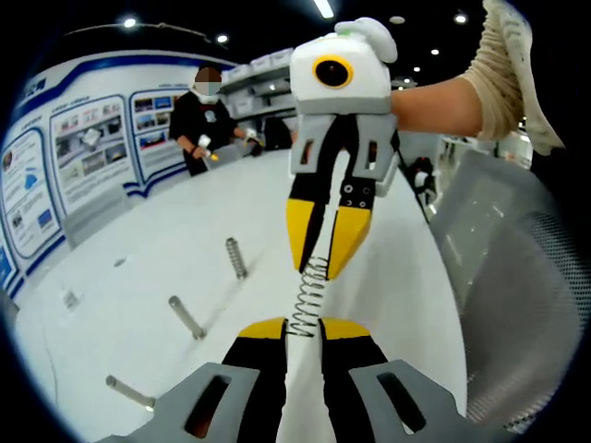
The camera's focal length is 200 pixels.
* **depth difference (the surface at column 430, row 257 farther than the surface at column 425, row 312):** 2.8 inches
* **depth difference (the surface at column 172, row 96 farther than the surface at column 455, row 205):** 56.1 inches
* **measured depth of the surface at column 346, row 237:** 4.5 inches
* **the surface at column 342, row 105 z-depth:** 5.0 inches
